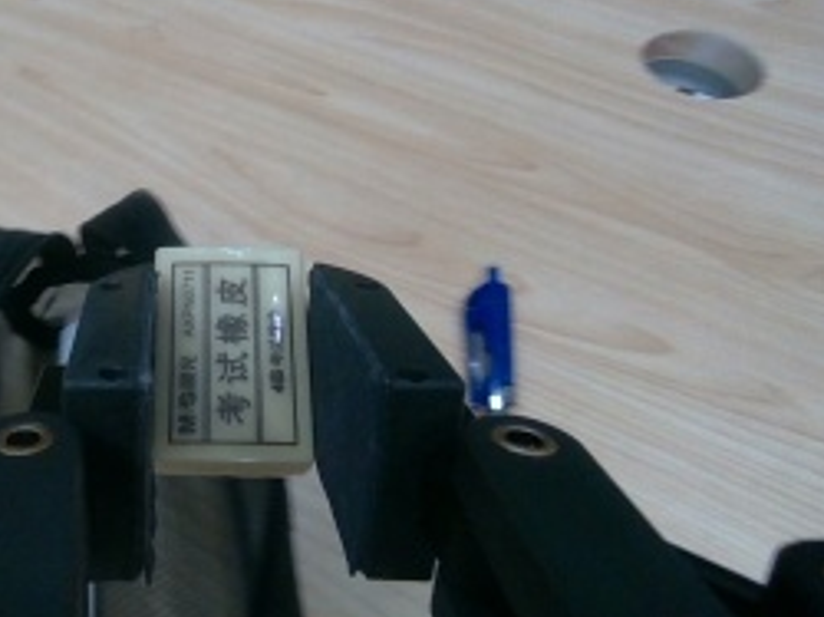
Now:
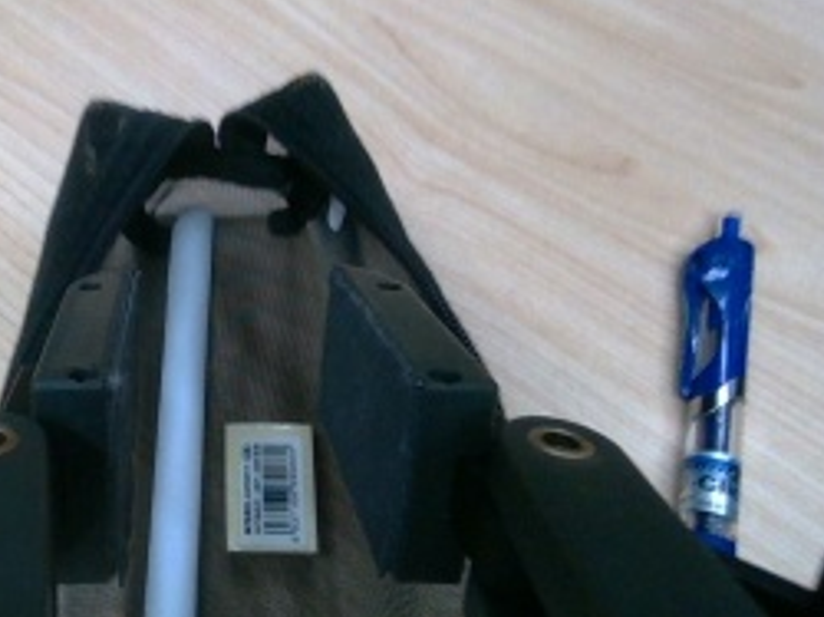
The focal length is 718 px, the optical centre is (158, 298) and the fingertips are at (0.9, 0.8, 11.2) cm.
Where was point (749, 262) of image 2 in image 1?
[506, 299]
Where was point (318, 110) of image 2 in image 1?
[148, 217]
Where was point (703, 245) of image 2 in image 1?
[476, 292]
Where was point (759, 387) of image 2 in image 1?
[529, 394]
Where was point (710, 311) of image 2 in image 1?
[485, 341]
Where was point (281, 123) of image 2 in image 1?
[120, 230]
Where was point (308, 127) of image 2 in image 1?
[142, 231]
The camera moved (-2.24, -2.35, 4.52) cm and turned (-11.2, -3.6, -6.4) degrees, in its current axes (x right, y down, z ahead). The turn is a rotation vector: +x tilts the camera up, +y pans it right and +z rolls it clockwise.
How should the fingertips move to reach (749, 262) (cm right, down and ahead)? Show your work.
Same point in image 1: (506, 299)
Lens distortion: small
With the camera's turn undone = (506, 299) rotated by (11.2, 3.6, 6.4) degrees = (575, 199)
Shift in x = 575 - 749 = -174 px
Pixels from centre = 575 - 158 = 417 px
Depth = (focal length * move right - pixels from centre * move ahead) / shift = (718 * (-2.24) - 417 * 4.52) / (-174) = (-1608.32 - 1884.84) / (-174) = -3493.16 / (-174) = 20.1 cm
Right of the camera ~ 16.8 cm
Down from the camera ~ -1.0 cm
Offset = (right, down, depth) - fingertips = (16.8, -1.0, 20.1) - (0.9, 0.8, 11.2) = (15.9, -1.8, 8.9) cm
Between the fingers? no
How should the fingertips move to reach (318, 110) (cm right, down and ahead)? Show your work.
Same point in image 1: (148, 217)
Lens distortion: small
With the camera's turn undone = (148, 217) rotated by (11.2, 3.6, 6.4) degrees = (211, 72)
Shift in x = 211 - 318 = -107 px
Pixels from centre = 211 - 158 = 53 px
Depth = (focal length * move right - pixels from centre * move ahead) / shift = (718 * (-2.24) - 53 * 4.52) / (-107) = (-1608.32 - 239.56) / (-107) = -1847.88 / (-107) = 17.3 cm
Right of the camera = (x - centre x) * depth / focal length = (318 - 158) * 17.3 / 718 = 3.9 cm
Down from the camera = (y - centre y) * depth / focal length = (110 - 298) * 17.3 / 718 = -4.5 cm
Offset = (right, down, depth) - fingertips = (3.9, -4.5, 17.3) - (0.9, 0.8, 11.2) = (3.0, -5.3, 6.1) cm
Between the fingers? no
